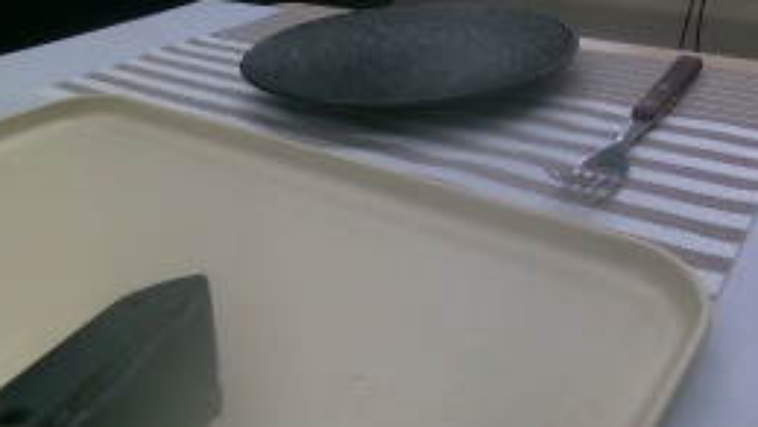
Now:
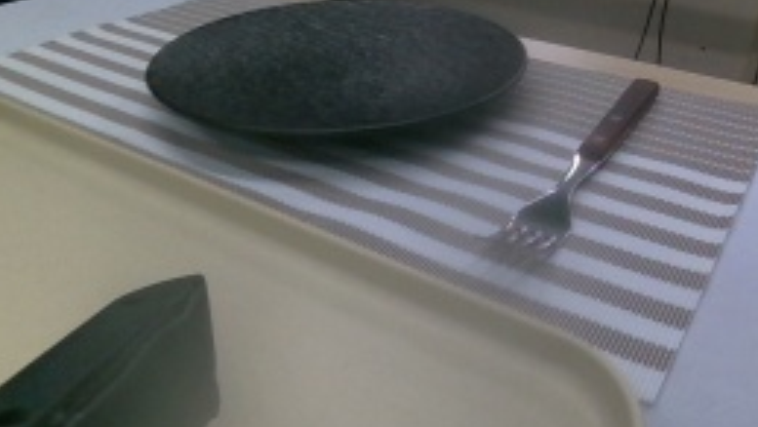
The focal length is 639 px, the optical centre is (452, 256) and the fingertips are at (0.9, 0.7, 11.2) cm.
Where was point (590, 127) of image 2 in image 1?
[639, 97]
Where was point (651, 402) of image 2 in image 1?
[713, 295]
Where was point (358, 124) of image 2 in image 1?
[429, 96]
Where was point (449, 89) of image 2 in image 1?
[508, 70]
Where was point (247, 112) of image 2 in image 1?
[330, 94]
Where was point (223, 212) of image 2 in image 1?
[323, 169]
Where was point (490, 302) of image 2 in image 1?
[565, 221]
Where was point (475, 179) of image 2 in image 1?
[539, 141]
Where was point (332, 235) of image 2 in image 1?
[421, 180]
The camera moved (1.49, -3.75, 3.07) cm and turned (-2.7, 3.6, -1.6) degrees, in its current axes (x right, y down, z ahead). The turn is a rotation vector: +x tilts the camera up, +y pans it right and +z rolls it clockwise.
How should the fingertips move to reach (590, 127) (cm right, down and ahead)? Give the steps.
Same point in image 1: (639, 97)
Lens distortion: small
Without the rotation = (639, 97) rotated by (2.7, -3.6, 1.6) degrees = (603, 72)
Shift in y = 72 − 127 = -55 px
Pixels from centre = 72 − 256 = -184 px
Depth = (focal length × move down − pixels from centre × move ahead) ÷ shift = (639 × (-3.75) − (-184) × 3.07) ÷ (-55) = (-2396.25 − (-564.88)) ÷ (-55) = -1831.37 ÷ (-55) = 33.3 cm
Right of the camera = (x − centre x) × depth ÷ focal length = (590 − 452) × 33.3 ÷ 639 = 7.2 cm
Down from the camera = (y − centre y) × depth ÷ focal length = (127 − 256) × 33.3 ÷ 639 = -6.7 cm
Offset = (right, down, depth) − fingertips = (7.2, -6.7, 33.3) − (0.9, 0.7, 11.2) = (6.3, -7.4, 22.1) cm
Is that point where the fingertips would close? no
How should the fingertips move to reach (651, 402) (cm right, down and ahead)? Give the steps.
Same point in image 1: (713, 295)
Lens distortion: small
Without the rotation = (713, 295) rotated by (2.7, -3.6, 1.6) degrees = (666, 271)
Shift in y = 271 − 402 = -131 px
Pixels from centre = 271 − 256 = 15 px
Depth = (focal length × move down − pixels from centre × move ahead) ÷ shift = (639 × (-3.75) − 15 × 3.07) ÷ (-131) = (-2396.25 − 46.05) ÷ (-131) = -2442.3 ÷ (-131) = 18.6 cm
Right of the camera = (x − centre x) × depth ÷ focal length = (651 − 452) × 18.6 ÷ 639 = 5.8 cm
Down from the camera = (y − centre y) × depth ÷ focal length = (402 − 256) × 18.6 ÷ 639 = 4.2 cm
Offset = (right, down, depth) − fingertips = (5.8, 4.2, 18.6) − (0.9, 0.7, 11.2) = (4.9, 3.5, 7.4) cm
Is that point where the fingertips would close? no
